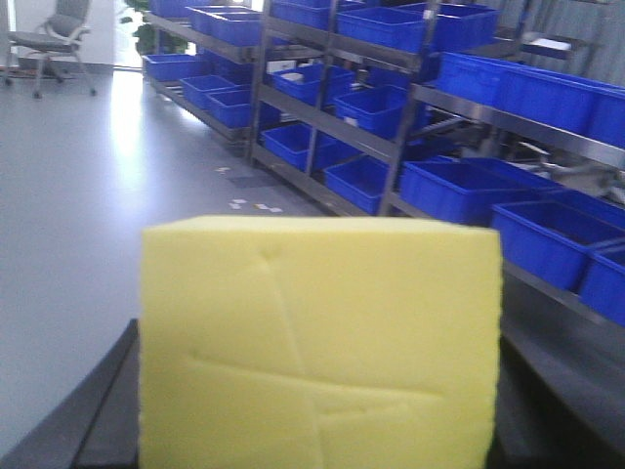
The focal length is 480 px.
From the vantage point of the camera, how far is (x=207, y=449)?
8.2 cm

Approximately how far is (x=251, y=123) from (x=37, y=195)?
1220 mm

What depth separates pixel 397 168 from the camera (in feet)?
6.955

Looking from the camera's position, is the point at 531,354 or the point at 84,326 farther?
the point at 84,326

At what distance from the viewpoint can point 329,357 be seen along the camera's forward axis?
0.081m

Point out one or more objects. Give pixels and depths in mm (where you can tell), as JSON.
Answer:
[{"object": "office chair", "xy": [54, 33]}, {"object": "yellow foam block", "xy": [317, 342], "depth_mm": 81}]

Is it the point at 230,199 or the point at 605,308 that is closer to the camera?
the point at 605,308

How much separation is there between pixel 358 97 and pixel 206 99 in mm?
1143

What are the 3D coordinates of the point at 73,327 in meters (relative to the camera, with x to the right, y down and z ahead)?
(-0.782, 0.360, 1.602)

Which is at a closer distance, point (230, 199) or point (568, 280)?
point (568, 280)

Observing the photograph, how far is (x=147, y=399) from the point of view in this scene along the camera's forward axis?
0.081m

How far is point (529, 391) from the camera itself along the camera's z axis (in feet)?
0.298

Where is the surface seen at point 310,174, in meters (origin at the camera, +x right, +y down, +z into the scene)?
(-0.010, -0.242, 2.638)

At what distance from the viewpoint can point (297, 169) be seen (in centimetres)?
272.1

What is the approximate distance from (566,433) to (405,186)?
204.2cm

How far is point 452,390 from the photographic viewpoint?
8.3 cm

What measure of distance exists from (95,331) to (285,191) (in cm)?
149.9

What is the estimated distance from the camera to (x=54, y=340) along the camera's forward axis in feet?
5.040
